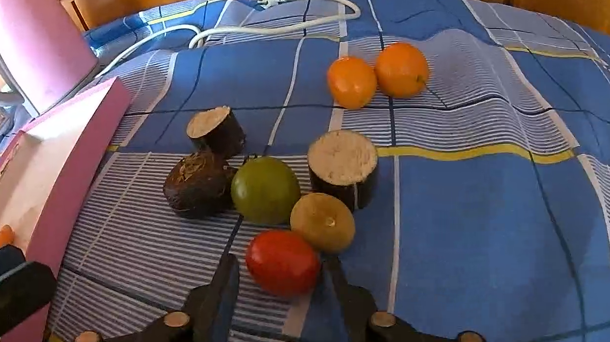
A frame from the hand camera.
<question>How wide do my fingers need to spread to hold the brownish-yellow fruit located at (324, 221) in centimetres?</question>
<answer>2.9cm</answer>
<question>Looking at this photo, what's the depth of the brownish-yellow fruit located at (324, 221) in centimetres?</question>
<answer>12.3cm</answer>
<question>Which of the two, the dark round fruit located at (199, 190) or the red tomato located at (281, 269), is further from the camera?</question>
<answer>the dark round fruit</answer>
